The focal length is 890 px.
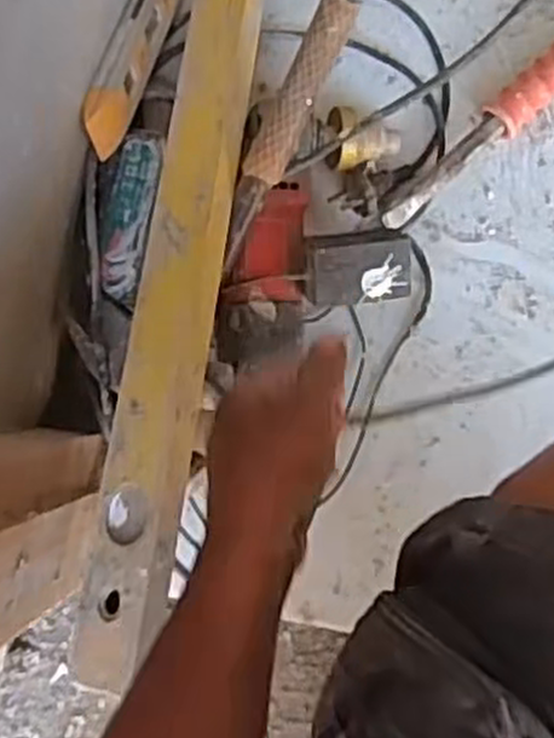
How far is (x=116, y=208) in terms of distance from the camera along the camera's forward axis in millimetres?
593

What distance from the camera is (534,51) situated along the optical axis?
0.665 meters

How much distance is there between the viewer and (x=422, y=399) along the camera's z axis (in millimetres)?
656

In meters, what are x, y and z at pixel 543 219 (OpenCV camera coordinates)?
(0.202, -0.114, 0.657)

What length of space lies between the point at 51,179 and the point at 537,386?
370 millimetres

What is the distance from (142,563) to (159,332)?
131 millimetres

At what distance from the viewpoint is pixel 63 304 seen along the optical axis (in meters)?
0.611

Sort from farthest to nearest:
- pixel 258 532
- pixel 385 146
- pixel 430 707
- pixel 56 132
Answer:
pixel 385 146
pixel 56 132
pixel 258 532
pixel 430 707

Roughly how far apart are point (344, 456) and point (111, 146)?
0.885ft

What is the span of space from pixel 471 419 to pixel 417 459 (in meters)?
0.048

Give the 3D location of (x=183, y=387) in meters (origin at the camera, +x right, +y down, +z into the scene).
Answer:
(-0.056, 0.008, 0.546)

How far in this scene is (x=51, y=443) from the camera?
0.549m

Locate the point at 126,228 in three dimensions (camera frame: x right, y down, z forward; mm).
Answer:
(-101, -96, 592)

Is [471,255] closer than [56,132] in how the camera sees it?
No

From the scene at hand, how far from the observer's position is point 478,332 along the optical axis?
0.655 metres

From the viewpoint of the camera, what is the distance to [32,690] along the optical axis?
71.0 centimetres

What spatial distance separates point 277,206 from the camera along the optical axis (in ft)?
1.971

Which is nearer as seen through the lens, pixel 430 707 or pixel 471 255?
pixel 430 707

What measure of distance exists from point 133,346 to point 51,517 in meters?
0.109

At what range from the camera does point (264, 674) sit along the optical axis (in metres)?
0.409

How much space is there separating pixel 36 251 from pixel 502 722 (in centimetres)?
35.9

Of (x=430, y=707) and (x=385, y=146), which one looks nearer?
(x=430, y=707)

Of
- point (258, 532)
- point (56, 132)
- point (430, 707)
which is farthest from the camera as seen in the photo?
point (56, 132)
